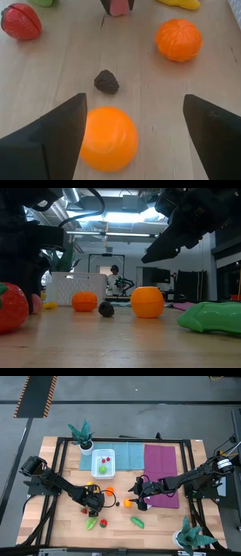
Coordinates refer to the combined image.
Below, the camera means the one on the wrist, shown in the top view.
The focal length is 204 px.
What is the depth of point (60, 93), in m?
0.228
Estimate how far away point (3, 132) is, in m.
0.208
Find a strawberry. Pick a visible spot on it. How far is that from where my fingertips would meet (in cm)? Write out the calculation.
Where the fingertips would meet: pixel (136, 106), depth ~ 10.9 cm
Strawberry: pixel (20, 21), depth ~ 24.8 cm
Ahead = object depth - fingertip depth = 24.8 - 10.9 = 13.9 cm
Right of the fingertips ~ -12.9 cm
Down from the fingertips ~ -8.0 cm
Straight-line distance = sqrt(ahead**2 + right**2 + down**2) = sqrt(13.9**2 + (-12.9)**2 + (-8.0)**2) = 20.6 cm
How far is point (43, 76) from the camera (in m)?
0.242
